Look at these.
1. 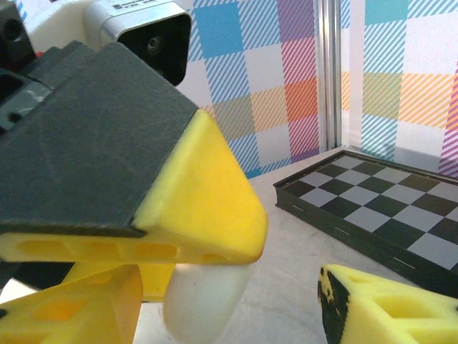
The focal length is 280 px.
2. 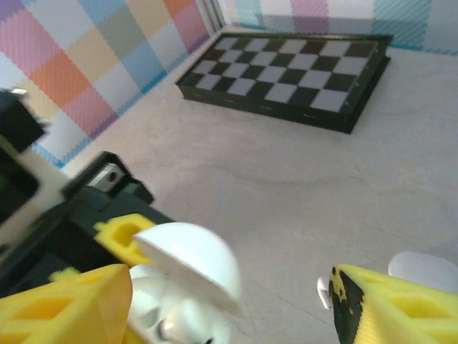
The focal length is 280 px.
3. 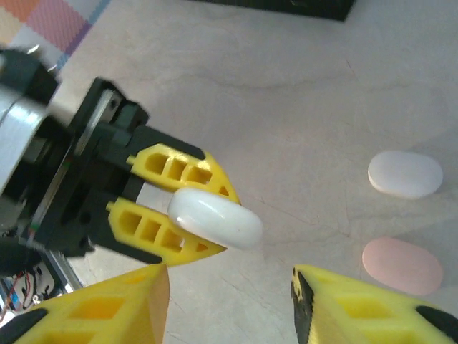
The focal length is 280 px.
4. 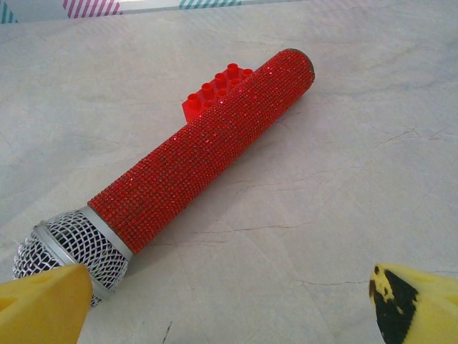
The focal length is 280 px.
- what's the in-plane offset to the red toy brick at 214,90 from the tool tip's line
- left 1.1 cm / up 3.2 cm
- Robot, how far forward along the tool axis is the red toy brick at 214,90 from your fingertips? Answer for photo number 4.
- 16.9 cm
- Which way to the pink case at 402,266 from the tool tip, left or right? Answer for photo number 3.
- right
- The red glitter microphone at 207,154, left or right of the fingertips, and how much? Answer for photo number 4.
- left 1.2 cm
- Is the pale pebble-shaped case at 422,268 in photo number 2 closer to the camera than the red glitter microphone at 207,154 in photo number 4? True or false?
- false
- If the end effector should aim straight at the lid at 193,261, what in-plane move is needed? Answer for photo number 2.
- left 1.2 cm / up 0.8 cm
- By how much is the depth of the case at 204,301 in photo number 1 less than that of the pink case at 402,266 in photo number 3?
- 15.8 cm
